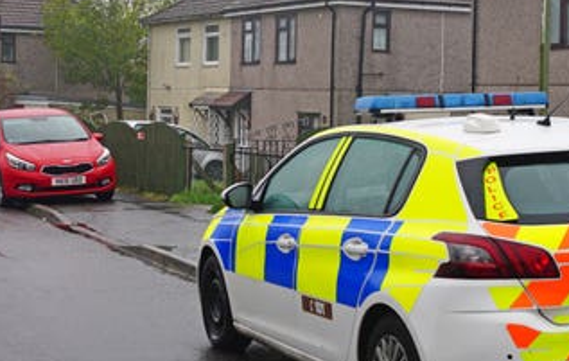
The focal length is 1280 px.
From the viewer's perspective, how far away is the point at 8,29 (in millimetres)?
58444

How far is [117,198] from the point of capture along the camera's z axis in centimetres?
2111

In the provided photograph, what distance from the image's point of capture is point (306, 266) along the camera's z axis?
6.83m

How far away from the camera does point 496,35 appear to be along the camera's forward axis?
98.3 feet

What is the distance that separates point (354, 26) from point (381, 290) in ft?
101

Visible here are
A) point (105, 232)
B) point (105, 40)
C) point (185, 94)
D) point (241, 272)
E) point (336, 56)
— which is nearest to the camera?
point (241, 272)

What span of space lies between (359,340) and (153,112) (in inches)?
1636

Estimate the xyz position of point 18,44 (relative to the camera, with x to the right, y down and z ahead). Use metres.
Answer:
(-12.21, -6.28, 59.19)

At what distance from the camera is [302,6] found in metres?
37.2

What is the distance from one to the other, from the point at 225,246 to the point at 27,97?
5112 cm

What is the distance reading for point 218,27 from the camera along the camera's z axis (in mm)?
42835

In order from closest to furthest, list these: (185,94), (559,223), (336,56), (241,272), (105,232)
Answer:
(559,223) < (241,272) < (105,232) < (336,56) < (185,94)

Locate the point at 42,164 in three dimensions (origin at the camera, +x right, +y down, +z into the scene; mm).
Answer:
(-3746, -251, 19917)

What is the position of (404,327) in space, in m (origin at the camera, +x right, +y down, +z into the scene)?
(0.54, 0.66, 5.77)

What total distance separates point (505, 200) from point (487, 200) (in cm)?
8

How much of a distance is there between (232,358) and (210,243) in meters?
0.75

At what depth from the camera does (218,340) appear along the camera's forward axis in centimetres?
838

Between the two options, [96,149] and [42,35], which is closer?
[96,149]

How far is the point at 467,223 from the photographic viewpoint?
218 inches

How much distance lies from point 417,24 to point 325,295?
1233 inches

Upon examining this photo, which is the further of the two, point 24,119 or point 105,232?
point 24,119

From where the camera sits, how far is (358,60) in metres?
36.0

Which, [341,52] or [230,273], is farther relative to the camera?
[341,52]
